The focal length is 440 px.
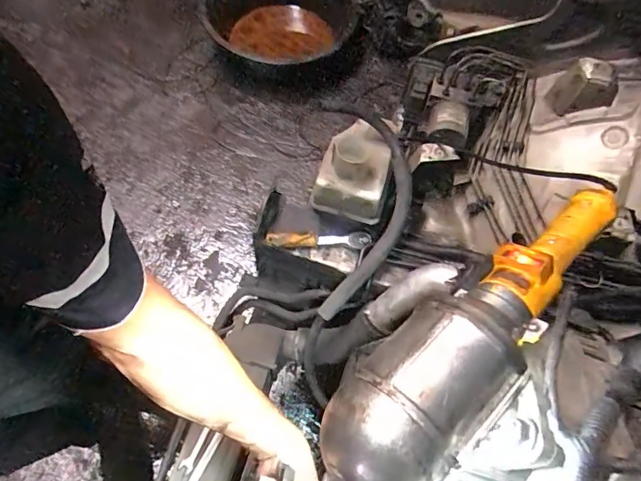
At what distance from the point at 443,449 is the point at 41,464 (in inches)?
49.49

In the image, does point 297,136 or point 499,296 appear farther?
point 297,136

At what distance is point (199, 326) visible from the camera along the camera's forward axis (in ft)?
1.472

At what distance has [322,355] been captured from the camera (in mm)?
741

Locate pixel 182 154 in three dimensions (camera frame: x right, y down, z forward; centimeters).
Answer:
(-47.4, -29.6, 151.8)

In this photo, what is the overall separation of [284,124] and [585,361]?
4.403ft

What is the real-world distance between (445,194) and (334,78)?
815mm

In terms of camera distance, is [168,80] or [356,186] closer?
[356,186]

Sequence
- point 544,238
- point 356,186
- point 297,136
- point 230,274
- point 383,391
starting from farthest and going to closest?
point 297,136 → point 230,274 → point 356,186 → point 544,238 → point 383,391

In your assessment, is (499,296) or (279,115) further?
(279,115)

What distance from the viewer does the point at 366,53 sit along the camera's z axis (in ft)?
4.820

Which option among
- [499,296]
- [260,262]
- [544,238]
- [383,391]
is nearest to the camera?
[383,391]

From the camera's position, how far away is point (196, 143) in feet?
5.070

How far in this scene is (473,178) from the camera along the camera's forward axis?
745 mm

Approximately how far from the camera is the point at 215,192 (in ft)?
4.806

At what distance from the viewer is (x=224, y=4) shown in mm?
1576

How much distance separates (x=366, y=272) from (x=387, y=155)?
193 mm

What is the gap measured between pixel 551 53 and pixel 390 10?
2.917 ft

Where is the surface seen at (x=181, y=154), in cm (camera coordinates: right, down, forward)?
(-47.6, -29.5, 151.8)

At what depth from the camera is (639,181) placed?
0.648 m

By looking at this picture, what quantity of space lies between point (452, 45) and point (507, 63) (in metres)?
0.094

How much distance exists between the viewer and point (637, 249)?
25.54 inches

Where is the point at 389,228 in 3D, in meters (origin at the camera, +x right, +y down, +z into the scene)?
(0.113, -0.021, 0.729)
